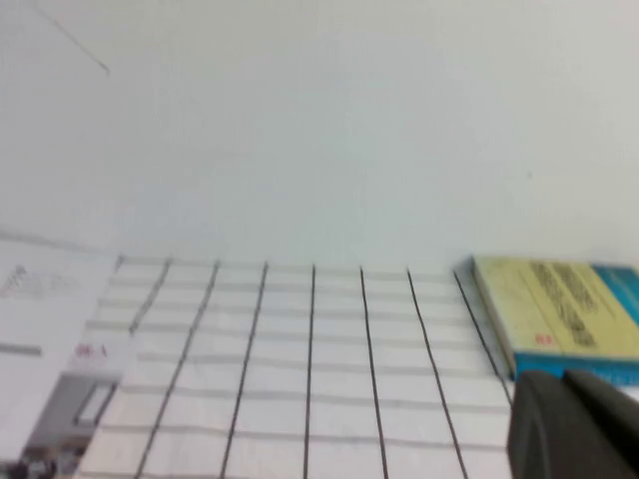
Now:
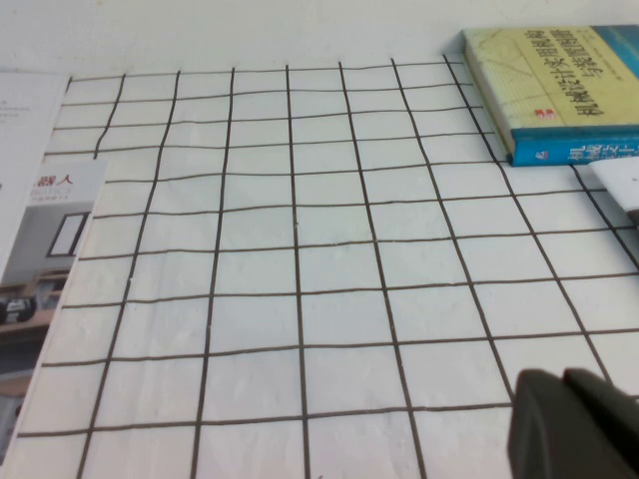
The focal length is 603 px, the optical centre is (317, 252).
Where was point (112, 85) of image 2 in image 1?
[156, 268]
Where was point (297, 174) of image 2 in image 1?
[313, 364]
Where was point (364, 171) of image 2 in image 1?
[376, 368]
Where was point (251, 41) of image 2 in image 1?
[284, 243]
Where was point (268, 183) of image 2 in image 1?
[286, 372]
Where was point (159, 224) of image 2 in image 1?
[181, 399]
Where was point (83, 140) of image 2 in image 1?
[122, 313]
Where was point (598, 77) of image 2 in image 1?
[595, 312]
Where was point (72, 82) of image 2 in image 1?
[122, 263]
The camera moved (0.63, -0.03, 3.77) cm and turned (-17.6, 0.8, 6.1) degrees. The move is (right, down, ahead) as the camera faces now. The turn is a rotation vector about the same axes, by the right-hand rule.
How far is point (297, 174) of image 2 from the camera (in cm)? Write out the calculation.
Same point in image 1: (313, 364)
Lens distortion: small
Without the rotation = (313, 364) rotated by (17.6, -0.8, -6.1) degrees = (307, 178)
Shift in x = 307 - 297 = 10 px
Pixels from centre = 307 - 317 = -10 px
Depth = (focal length * move right - pixels from centre * move ahead) / shift = (603 * 0.63 - (-10) * 3.77) / 10 = (379.89 - (-37.7)) / 10 = 417.59 / 10 = 41.8 cm
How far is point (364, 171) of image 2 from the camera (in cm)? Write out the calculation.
Same point in image 1: (376, 368)
Lens distortion: small
Without the rotation = (376, 368) rotated by (17.6, -0.8, -6.1) degrees = (369, 175)
Shift in x = 369 - 364 = 5 px, too small to triangulate
Depth by eye ≈ 42.4 cm
